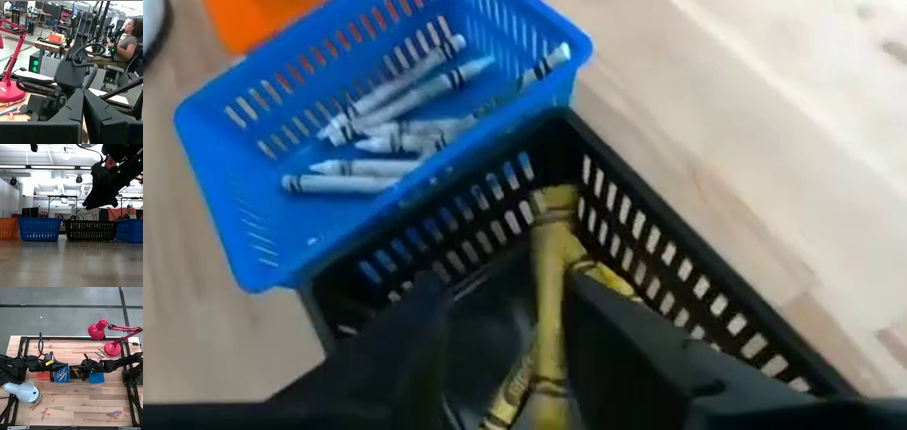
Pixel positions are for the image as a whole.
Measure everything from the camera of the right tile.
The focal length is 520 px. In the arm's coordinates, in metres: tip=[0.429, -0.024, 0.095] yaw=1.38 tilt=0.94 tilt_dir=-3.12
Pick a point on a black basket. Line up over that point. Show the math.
Black basket: pixel (664, 284)
Spot straight below the gripper: (569, 391)
Offset right in the image ≈ 0.038 m
Offset up in the image ≈ 0.027 m
Image right, in the arm's axes = (cos(yaw), sin(yaw)) = (cos(1.38), sin(1.38)) = (0.190, 0.982)
Image up, in the arm's axes = (-sin(yaw), cos(yaw)) = (-0.982, 0.190)
Move = offset right × image right + offset up × image up = 0.038 × (0.190, 0.982) + 0.027 × (-0.982, 0.190) = (-0.019, 0.042) m
Goal = tip + move = (0.429, -0.024) + (-0.019, 0.042) = (0.410, 0.018) m
Distance to move = √((-0.019)² + 0.042²) = 0.046 m
Already lined up (within 0.02 m)? 0.046 ≥ 0.02, so no
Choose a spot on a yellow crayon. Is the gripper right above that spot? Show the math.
Yellow crayon: pixel (549, 263)
Spot straight below the gripper: (569, 391)
Offset right in the image ≈ -0.001 m
Offset up in the image ≈ 0.046 m
Image right, in the arm's axes = (cos(yaw), sin(yaw)) = (cos(1.38), sin(1.38)) = (0.190, 0.982)
Image up, in the arm's axes = (-sin(yaw), cos(yaw)) = (-0.982, 0.190)
Move = offset right × image right + offset up × image up = -0.001 × (0.190, 0.982) + 0.046 × (-0.982, 0.190) = (-0.045, 0.008) m
Goal = tip + move = (0.429, -0.024) + (-0.045, 0.008) = (0.384, -0.016) m
Distance to move = √((-0.045)² + 0.008²) = 0.046 m
Lined up (within 0.02 m)? 0.046 ≥ 0.02, so no
